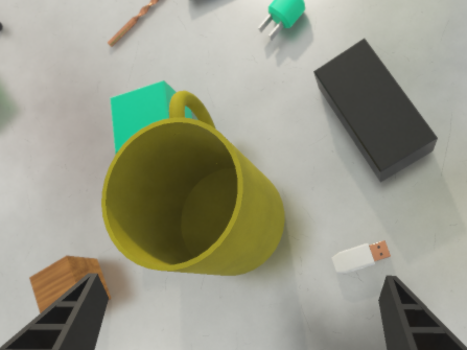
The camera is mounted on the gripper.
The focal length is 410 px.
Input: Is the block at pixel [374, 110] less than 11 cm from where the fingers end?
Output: no
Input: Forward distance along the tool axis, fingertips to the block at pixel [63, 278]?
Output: 10.9 cm
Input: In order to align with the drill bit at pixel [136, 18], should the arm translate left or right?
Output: left
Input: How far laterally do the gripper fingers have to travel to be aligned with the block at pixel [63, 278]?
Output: left: 15.3 cm
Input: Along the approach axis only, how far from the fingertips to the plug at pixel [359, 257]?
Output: 10.3 cm
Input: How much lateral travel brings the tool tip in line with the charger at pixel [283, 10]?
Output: right: 1.9 cm
